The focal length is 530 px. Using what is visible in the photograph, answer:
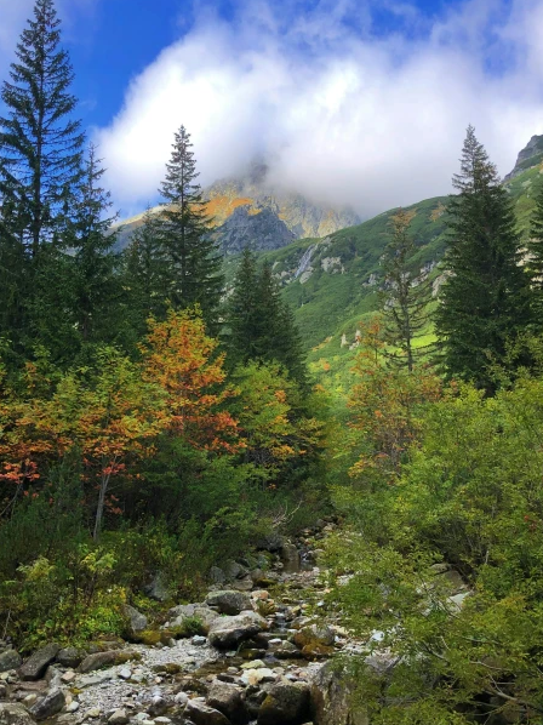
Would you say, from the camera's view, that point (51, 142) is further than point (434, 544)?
Yes

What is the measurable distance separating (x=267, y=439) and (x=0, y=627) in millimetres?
16841

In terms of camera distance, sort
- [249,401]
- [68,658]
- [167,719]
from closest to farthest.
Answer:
[167,719] → [68,658] → [249,401]

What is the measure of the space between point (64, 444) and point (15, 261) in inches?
338

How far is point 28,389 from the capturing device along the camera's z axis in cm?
1523

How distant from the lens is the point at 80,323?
19.6 meters

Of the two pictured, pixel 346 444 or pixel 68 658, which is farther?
pixel 346 444

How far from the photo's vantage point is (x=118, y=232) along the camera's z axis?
19.2m

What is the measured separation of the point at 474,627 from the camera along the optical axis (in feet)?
16.9

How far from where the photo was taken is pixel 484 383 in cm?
2673

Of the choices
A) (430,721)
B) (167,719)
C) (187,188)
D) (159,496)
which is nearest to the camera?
(430,721)

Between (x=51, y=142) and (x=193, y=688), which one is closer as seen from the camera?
(x=193, y=688)

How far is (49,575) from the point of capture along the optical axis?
36.6ft

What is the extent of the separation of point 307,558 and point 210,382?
811cm

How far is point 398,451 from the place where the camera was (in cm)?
2580

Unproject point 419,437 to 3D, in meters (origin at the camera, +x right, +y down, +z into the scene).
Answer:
(6.15, 3.08, 21.96)

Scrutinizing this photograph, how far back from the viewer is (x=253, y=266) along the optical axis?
37355mm

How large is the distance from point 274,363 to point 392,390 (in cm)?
793

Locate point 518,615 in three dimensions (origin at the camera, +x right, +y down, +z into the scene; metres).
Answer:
(2.36, 2.42, 5.12)

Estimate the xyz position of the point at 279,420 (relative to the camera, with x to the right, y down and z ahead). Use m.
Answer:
(0.39, 2.84, 26.23)

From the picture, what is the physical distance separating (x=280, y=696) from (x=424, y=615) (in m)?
3.59

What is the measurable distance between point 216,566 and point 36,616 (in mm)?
7023

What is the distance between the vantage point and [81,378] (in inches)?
605
